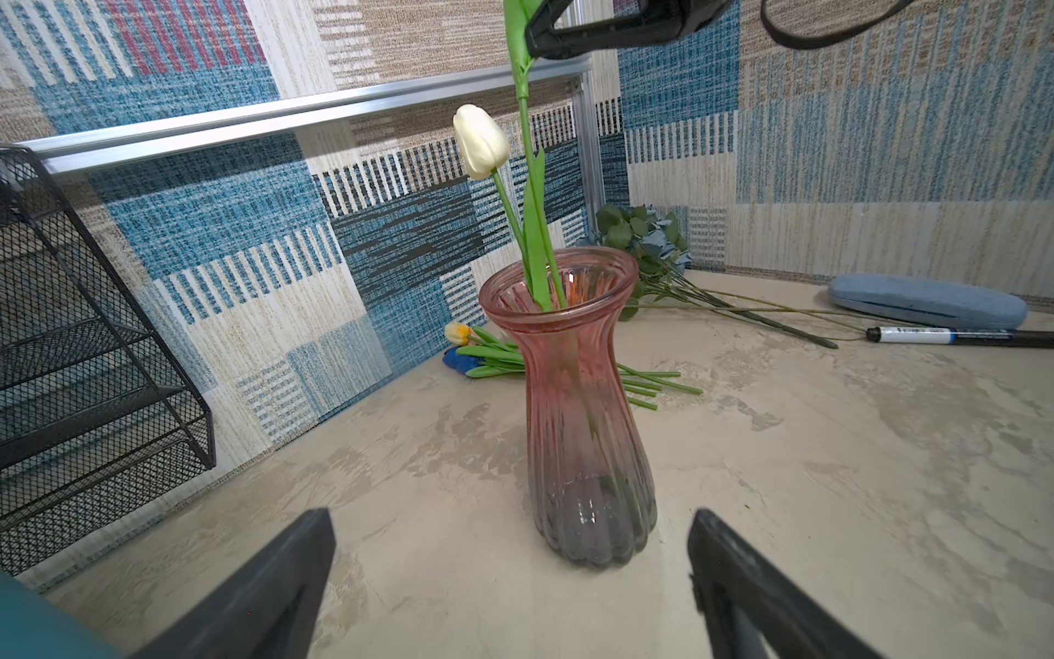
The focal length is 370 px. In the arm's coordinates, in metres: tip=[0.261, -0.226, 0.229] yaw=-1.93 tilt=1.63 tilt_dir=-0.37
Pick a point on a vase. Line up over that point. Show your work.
Vase: at (587, 461)
Going straight down, the gripper lands: below the picture
Offset right in the picture ≈ 0.033 m
Offset up in the picture ≈ 0.127 m
Picture right, in the arm's axes = (cos(yaw), sin(yaw)) = (cos(-1.93), sin(-1.93)) = (-0.352, -0.936)
Picture up, in the arm's axes = (-sin(yaw), cos(yaw)) = (0.936, -0.352)
Move = offset right · picture right + offset up · picture up = 0.033 · (-0.352, -0.936) + 0.127 · (0.936, -0.352) = (0.107, -0.076) m
Goal = tip + move = (0.261, -0.226) + (0.107, -0.076) = (0.368, -0.302) m
Distance to move = √(0.107² + (-0.076)²) = 0.131 m
Lined up already (within 0.02 m)? 0.131 ≥ 0.02, so no
